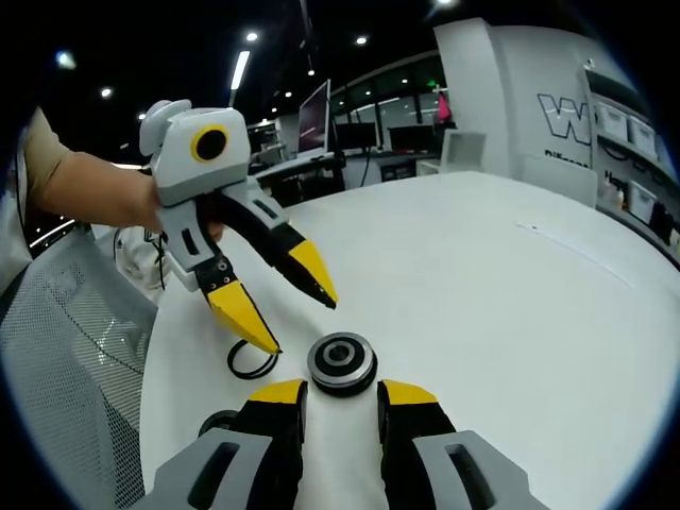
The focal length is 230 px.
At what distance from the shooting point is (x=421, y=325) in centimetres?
16.8

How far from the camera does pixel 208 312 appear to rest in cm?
21.8

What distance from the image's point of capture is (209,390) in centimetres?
13.2

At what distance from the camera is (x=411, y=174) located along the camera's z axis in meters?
1.98

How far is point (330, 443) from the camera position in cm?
9.9

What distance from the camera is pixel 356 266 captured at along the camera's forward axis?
26.0cm

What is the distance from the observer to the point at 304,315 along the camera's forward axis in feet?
0.65

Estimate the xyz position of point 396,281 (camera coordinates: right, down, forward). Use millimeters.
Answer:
(55, 11, 224)

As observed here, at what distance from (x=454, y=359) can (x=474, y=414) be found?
45 mm

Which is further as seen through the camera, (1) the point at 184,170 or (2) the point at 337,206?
(2) the point at 337,206

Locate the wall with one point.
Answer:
(562, 115)

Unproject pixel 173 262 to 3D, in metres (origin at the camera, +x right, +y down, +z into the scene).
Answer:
(-0.104, -0.005, 0.111)

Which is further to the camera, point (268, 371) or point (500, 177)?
point (500, 177)

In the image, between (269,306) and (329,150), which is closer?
(269,306)

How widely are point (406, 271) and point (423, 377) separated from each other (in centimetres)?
12.9

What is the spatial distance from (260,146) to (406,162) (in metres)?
2.39

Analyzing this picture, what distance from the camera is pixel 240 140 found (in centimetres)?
13.2

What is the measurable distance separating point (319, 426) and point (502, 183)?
889mm
